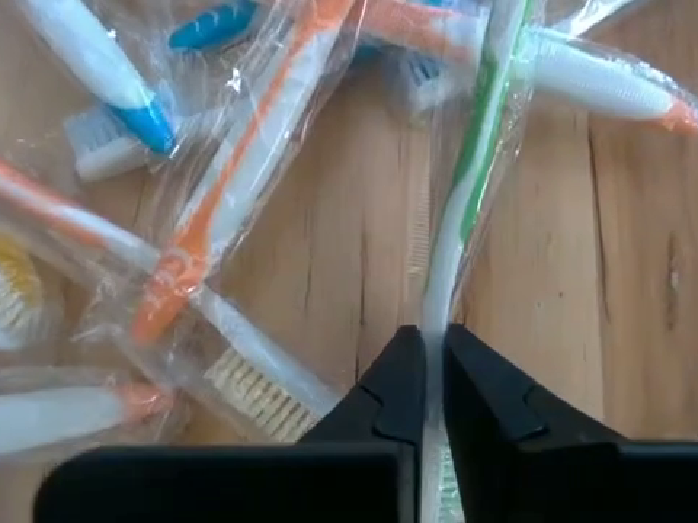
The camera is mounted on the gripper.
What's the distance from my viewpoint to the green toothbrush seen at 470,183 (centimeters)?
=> 11.1 cm.
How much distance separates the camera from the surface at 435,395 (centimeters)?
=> 9.3 cm.
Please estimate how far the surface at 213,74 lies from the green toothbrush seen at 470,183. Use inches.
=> 2.7 in.
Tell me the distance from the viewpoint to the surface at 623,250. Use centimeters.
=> 11.8 cm.
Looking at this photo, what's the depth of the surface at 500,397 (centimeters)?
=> 6.8 cm.
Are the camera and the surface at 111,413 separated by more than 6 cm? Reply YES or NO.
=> YES.
